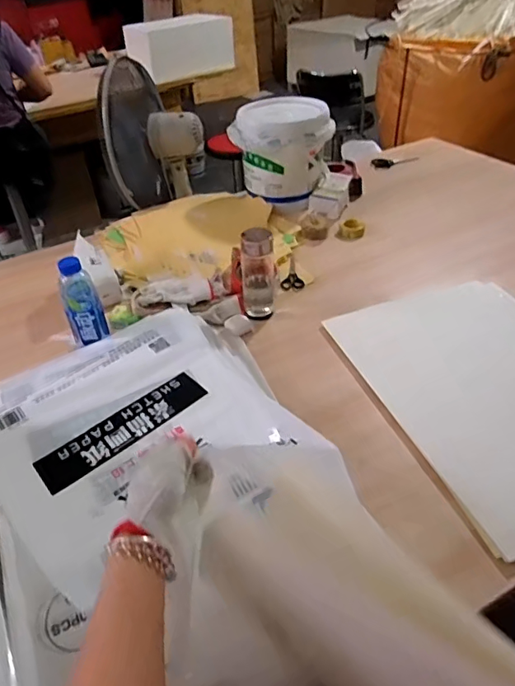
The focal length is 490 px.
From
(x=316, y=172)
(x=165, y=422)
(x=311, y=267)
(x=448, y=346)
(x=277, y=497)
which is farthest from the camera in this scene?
(x=316, y=172)

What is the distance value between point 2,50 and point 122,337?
148.7 centimetres

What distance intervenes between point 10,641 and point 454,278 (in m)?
0.94

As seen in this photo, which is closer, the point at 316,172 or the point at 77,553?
the point at 77,553

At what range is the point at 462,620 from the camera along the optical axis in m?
0.42

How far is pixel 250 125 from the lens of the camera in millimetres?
1265

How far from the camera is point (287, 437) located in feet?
2.28

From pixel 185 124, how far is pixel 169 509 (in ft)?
3.89

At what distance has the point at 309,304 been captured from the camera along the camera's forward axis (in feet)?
3.49

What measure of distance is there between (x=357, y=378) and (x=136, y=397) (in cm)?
38.1

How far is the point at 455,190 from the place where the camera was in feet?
5.00

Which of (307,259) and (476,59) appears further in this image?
(476,59)

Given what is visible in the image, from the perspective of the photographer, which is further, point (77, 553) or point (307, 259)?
point (307, 259)

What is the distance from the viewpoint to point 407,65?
2036 millimetres

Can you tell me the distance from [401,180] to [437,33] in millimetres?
928

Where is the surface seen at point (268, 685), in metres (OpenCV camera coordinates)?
(0.009, 0.336, 0.501)

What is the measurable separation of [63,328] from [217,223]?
484 millimetres

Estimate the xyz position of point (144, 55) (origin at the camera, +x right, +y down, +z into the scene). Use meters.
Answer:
(-0.572, -1.451, 2.390)

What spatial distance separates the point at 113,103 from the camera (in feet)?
4.46

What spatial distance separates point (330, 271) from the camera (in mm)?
1111

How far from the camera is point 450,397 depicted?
1013 mm

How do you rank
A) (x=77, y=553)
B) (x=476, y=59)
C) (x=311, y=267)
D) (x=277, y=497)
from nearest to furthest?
1. (x=277, y=497)
2. (x=77, y=553)
3. (x=311, y=267)
4. (x=476, y=59)

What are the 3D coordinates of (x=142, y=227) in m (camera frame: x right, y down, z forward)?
(-0.304, -0.304, 1.267)
